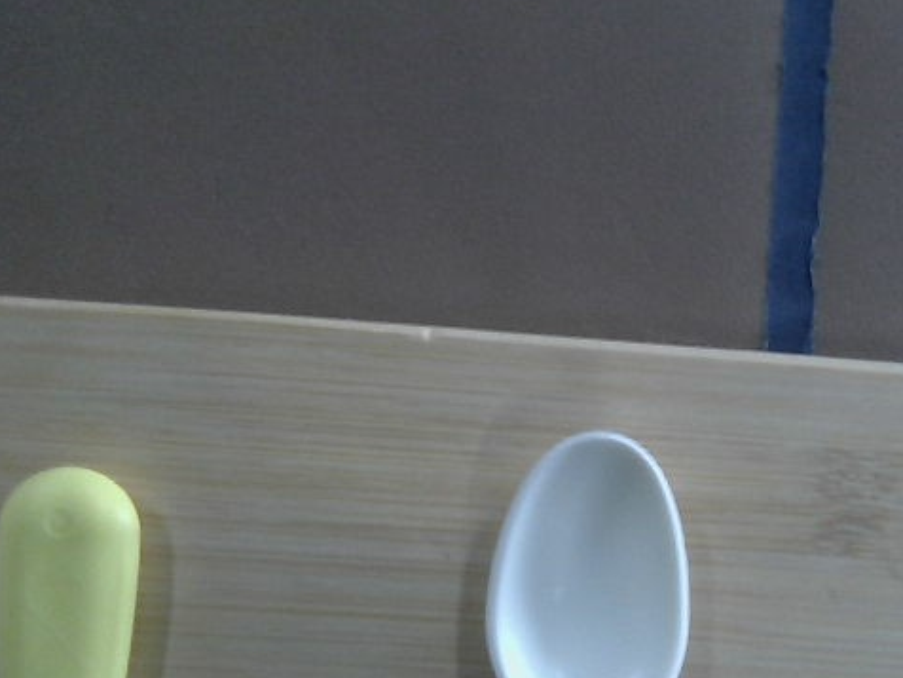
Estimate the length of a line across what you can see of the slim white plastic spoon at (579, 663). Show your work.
Physical size ≈ 3.1 cm
Edge pixels: (494, 663), (680, 663)
Size in pixels = 680 − 494 = 186 px
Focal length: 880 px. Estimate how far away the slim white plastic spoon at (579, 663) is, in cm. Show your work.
Distance from the camera = focal length × physical size ÷ size in pixels = 880 × 3.1 ÷ 186 = 14.7 cm
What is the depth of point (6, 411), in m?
0.149
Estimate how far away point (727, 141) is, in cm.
16.8
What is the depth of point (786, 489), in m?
0.156
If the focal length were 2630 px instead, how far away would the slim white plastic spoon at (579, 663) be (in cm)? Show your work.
Distance from the camera = focal length × physical size ÷ size in pixels = 2630 × 3.1 ÷ 186 = 43.8 cm
